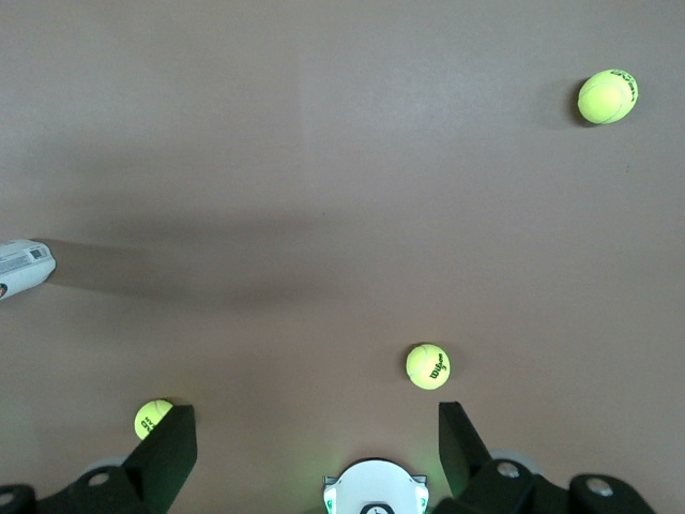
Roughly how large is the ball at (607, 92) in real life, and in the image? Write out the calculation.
True size ≈ 6.5 cm
Edges: (607, 70), (607, 122)
Size in pixels = 122 - 70 = 52 px
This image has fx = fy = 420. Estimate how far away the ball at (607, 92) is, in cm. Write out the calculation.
Distance from the camera = focal length · true size / size in pixels = 420 · 6.5 / 52 = 52.5 cm
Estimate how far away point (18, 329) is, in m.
0.695
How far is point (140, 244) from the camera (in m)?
0.651
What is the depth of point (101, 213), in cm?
63.9
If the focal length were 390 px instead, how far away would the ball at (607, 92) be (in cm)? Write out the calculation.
Distance from the camera = focal length · true size / size in pixels = 390 · 6.5 / 52 = 48.8 cm
